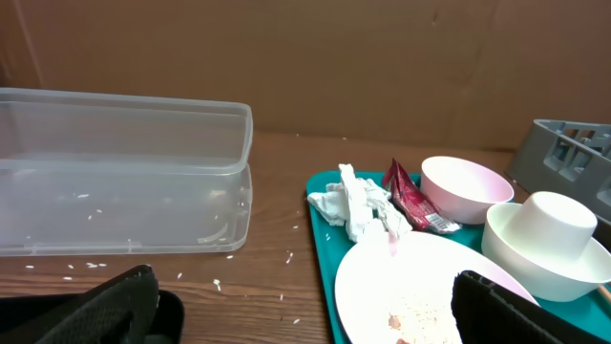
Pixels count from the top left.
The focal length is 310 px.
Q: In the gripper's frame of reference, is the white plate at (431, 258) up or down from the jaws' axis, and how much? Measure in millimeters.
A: Down by 150 mm
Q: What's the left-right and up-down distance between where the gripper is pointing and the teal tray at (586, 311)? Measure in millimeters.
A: Right by 281 mm, down by 188 mm
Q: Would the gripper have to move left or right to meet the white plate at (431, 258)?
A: Right
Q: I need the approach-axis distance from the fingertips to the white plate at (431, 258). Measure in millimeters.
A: 180 mm
